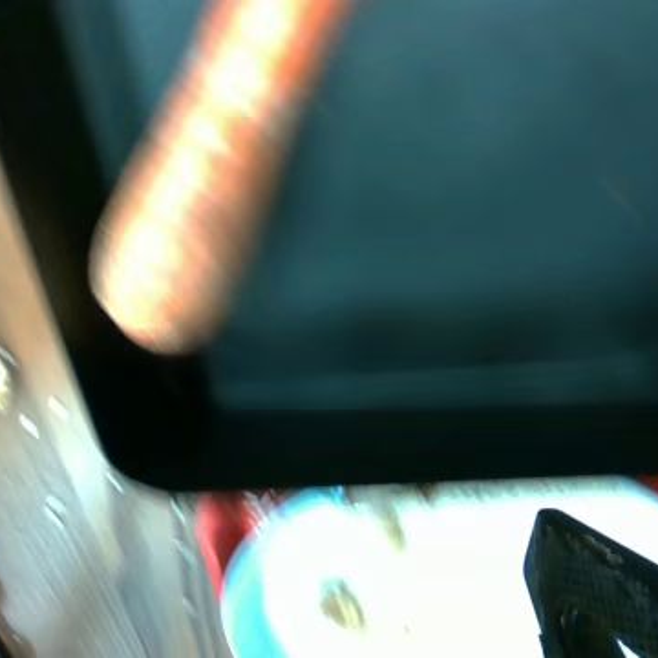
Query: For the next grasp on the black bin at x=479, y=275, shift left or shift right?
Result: From what I can see, right.
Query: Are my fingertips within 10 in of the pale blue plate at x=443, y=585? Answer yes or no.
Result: Yes
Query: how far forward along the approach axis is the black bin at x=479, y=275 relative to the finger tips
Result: Still 9.8 cm.
